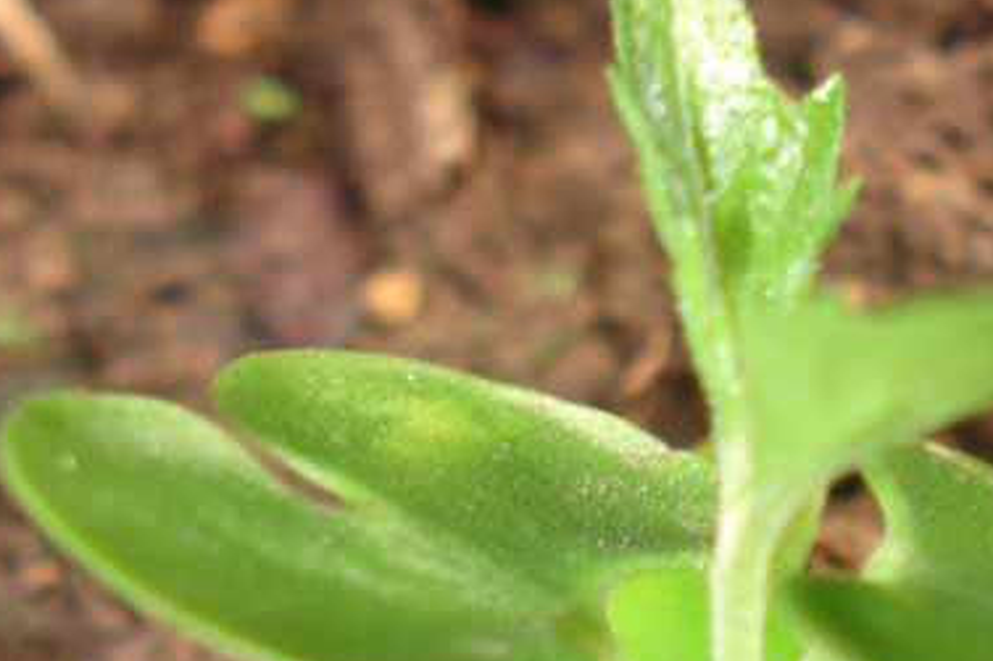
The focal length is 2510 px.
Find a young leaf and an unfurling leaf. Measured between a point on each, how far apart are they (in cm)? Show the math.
Young leaf: pixel (367, 559), depth ≈ 7.7 cm
Unfurling leaf: pixel (717, 127), depth ≈ 7.7 cm
Gap across the image ≈ 1.7 cm
Depth gap = 7.7 − 7.7 = 0.0 cm
Distance = √(gap across the image² + depth gap²) = √(1.7² + 0.0²) = 1.7 cm
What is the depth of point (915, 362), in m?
0.06
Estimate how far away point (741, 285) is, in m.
0.08
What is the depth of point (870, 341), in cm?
6.2
